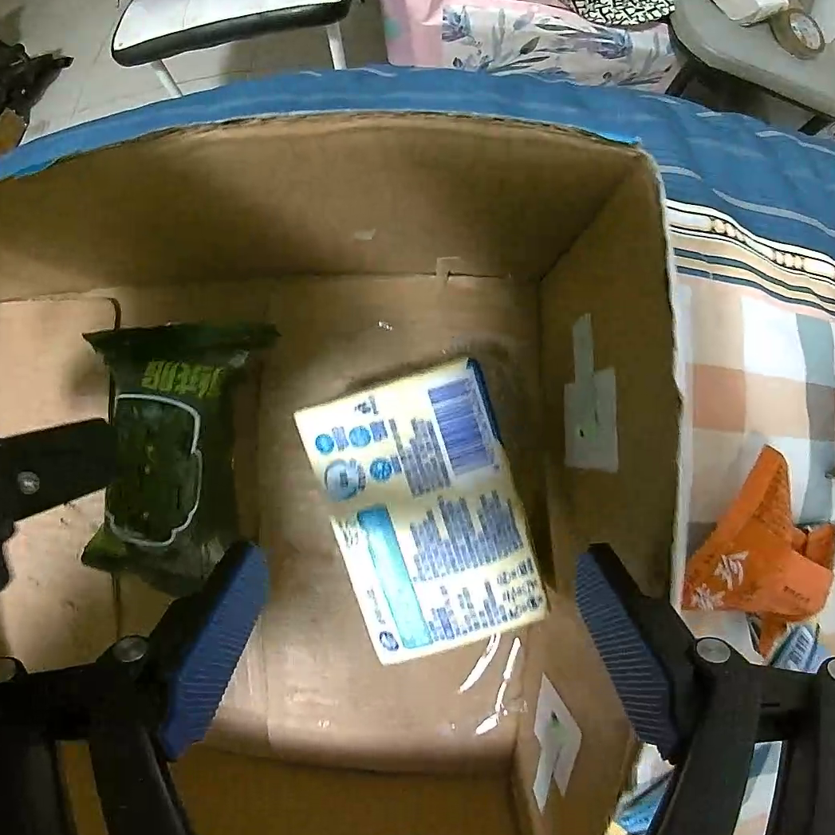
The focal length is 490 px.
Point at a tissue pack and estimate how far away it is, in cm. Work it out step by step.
Location: (423, 506)
Opposite edges: (336, 542), (514, 485)
Apparent size = √((514 - 336)² + (542 - 485)²) = 187 px
Real size ≈ 5.9 cm
Depth = focal length × real size / apparent size = 490 × 5.9 / 187 = 15.5 cm
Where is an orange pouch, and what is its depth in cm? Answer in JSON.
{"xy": [757, 556], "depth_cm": 16.4}
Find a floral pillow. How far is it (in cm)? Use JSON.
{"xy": [534, 37], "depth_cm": 61.8}
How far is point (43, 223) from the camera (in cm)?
12.7
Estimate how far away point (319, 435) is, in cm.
15.4
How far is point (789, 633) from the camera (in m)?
0.20
